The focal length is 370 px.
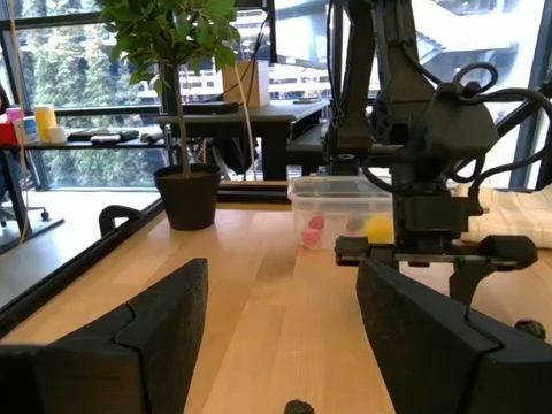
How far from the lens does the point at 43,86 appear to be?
3028 millimetres

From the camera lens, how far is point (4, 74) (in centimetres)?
300.1

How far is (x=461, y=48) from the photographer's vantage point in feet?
8.874

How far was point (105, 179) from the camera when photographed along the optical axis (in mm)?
3268

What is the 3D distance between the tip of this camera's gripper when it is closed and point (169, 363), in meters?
0.046

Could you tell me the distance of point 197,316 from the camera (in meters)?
0.092

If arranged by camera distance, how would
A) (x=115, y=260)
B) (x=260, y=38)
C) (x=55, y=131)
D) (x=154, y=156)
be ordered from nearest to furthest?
(x=115, y=260) < (x=260, y=38) < (x=55, y=131) < (x=154, y=156)

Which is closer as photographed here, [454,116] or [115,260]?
[454,116]

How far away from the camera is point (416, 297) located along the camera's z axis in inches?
3.19

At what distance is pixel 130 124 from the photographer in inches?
120.79

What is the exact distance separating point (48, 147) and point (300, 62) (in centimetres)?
151.1

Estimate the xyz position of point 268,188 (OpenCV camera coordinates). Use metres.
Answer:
(-0.019, -0.042, 0.833)

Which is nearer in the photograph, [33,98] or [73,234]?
[73,234]

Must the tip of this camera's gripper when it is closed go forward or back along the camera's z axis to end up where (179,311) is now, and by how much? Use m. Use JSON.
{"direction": "back", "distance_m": 0.033}

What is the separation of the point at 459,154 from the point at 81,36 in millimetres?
3353

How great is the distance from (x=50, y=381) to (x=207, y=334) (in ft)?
1.183

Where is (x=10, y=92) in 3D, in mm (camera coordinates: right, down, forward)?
(-2297, -992, 3057)

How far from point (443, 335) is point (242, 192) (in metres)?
0.747

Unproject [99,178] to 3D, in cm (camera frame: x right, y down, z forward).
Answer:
(-160.5, -25.6, 327.2)

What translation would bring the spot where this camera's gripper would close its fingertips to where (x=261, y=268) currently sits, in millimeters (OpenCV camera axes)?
(-23, 64, 397)

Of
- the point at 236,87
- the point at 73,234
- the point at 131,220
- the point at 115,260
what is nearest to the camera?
the point at 115,260

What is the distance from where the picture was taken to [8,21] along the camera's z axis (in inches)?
113.66

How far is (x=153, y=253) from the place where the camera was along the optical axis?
0.556 meters

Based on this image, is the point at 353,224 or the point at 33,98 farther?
the point at 33,98

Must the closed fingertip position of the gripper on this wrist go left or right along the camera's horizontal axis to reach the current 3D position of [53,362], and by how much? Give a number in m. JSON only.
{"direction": "left", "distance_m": 0.026}

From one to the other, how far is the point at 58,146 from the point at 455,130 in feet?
6.640

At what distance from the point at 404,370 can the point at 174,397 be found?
0.050 meters
